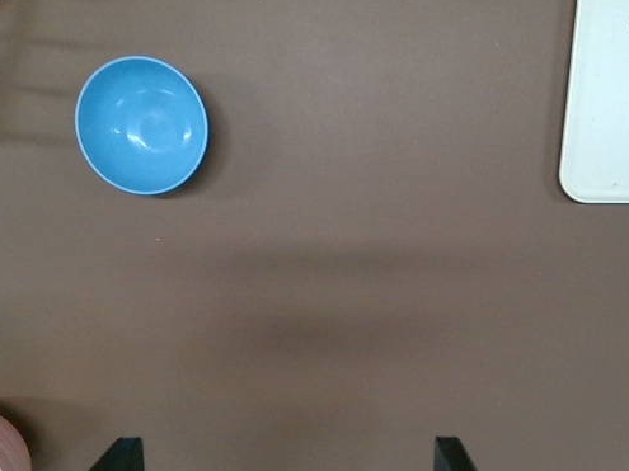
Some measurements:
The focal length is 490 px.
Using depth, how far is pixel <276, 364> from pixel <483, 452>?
281 mm

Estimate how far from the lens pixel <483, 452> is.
593 mm

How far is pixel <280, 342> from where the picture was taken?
583 mm

